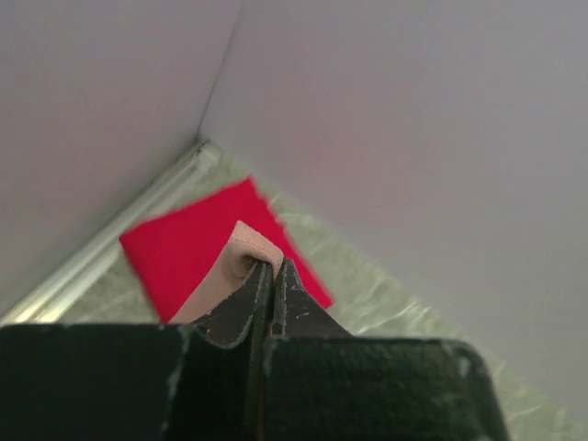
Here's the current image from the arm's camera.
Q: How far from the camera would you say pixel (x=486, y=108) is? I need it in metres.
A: 0.388 metres.
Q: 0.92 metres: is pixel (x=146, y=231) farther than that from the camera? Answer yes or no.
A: No.
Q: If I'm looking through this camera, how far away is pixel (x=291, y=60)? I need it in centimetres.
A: 45.4 centimetres.
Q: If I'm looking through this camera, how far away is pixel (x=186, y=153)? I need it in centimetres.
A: 60.6 centimetres.
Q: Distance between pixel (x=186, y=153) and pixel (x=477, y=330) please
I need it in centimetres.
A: 59.1 centimetres.
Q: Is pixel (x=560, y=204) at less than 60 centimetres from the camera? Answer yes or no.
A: Yes.
